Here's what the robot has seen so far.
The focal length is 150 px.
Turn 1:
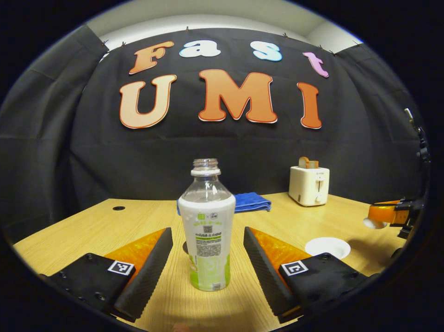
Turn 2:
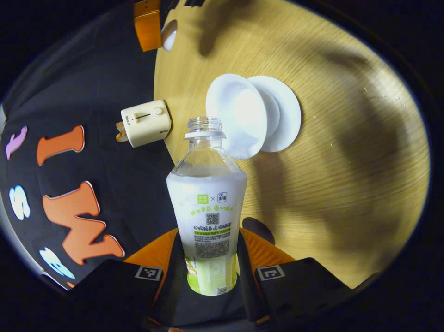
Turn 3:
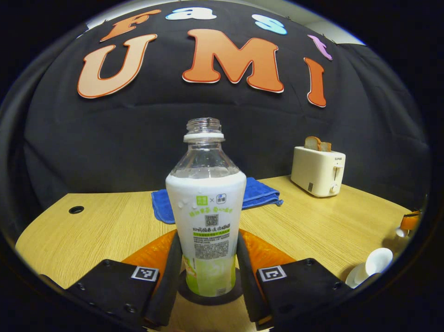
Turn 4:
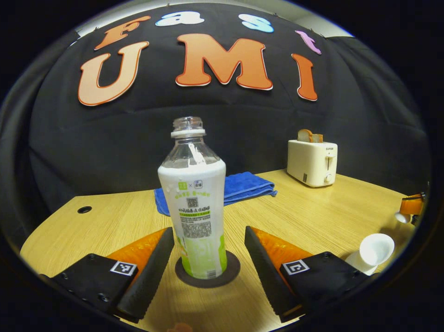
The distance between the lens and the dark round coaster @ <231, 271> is 15 cm.
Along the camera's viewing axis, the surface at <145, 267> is 7 cm out.
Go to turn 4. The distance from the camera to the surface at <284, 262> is 8 cm.
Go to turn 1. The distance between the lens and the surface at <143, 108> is 56 cm.
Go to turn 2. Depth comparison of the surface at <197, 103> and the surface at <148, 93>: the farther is the surface at <148, 93>.
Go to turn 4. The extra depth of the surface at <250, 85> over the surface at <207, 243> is 33 cm.
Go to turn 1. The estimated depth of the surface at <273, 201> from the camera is 61 cm.
